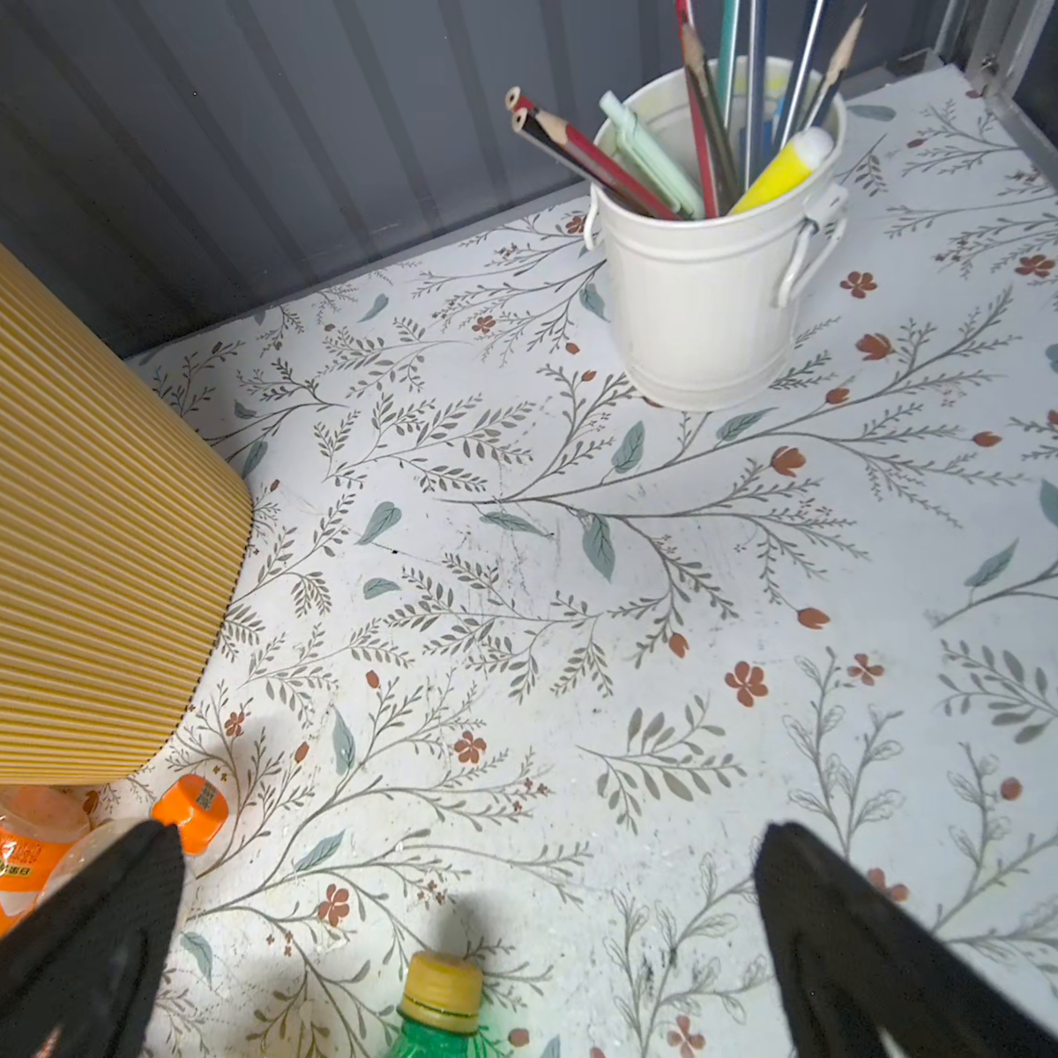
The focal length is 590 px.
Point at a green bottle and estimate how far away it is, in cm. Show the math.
Pixel: (445, 982)
Endpoints: (401, 1002), (477, 1020)
Span in the image = √((477 − 401)² + (1020 − 1002)²) = 78 px
Physical span ≈ 2.9 cm
Depth = focal length × physical span / span in the image = 590 × 2.9 / 78 = 21.9 cm
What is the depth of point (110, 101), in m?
0.37
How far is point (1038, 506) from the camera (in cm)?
24.9
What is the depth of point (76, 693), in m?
0.28
